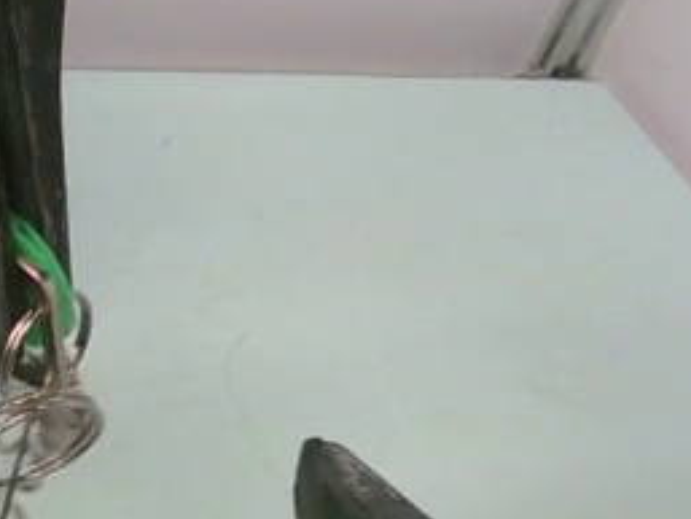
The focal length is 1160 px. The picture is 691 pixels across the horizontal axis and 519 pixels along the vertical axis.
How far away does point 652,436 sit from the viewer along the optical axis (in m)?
0.649

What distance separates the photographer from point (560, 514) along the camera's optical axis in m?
0.584

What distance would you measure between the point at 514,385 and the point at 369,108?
0.806 ft

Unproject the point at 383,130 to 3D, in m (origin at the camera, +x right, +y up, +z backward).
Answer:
(0.021, 0.084, -0.788)

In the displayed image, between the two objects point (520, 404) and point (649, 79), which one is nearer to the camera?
point (520, 404)

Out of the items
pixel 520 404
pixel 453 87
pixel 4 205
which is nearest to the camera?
pixel 4 205

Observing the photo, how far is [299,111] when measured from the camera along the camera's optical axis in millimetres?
776

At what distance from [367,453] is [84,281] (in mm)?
170

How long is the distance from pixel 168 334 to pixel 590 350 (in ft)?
0.813

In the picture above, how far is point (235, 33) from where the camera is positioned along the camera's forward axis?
0.852 meters

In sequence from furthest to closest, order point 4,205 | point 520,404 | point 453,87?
point 453,87, point 520,404, point 4,205

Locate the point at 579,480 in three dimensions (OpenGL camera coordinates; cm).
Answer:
(11.5, -11.2, -60.7)

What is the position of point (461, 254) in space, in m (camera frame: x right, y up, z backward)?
(0.065, 0.002, -0.717)

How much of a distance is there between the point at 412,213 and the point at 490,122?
0.139 meters

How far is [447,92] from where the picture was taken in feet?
2.796

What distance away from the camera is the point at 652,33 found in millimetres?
898

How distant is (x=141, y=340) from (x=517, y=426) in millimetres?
201

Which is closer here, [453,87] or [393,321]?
[393,321]

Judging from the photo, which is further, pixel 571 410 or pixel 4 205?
pixel 571 410

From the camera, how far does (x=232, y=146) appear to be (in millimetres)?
722

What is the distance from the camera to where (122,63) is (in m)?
0.830

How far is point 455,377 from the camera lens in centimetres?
63.4

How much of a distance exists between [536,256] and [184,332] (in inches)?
9.76
